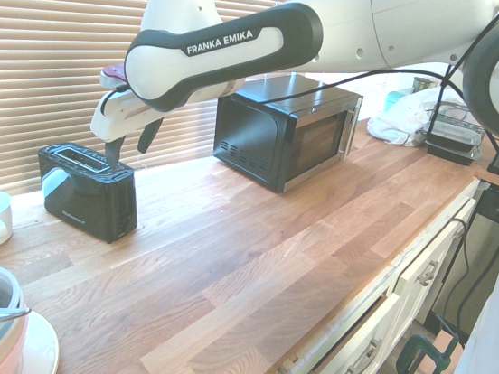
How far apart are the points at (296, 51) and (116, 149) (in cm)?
40.1
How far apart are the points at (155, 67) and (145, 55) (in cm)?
2.0
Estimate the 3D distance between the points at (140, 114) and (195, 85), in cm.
22.6
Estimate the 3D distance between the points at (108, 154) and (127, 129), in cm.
7.9
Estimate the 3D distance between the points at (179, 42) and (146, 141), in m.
0.358
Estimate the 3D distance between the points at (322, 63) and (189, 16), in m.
0.228
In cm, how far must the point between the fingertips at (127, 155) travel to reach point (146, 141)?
4.7
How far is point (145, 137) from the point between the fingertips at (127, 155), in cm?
5.0
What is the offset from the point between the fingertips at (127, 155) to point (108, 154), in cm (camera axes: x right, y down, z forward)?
-1.0, -0.1, -5.8
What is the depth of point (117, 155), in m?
0.639
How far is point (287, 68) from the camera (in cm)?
38.2
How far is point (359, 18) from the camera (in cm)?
35.1
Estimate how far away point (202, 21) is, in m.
0.499
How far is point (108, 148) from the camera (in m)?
0.626
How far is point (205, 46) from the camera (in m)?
0.390
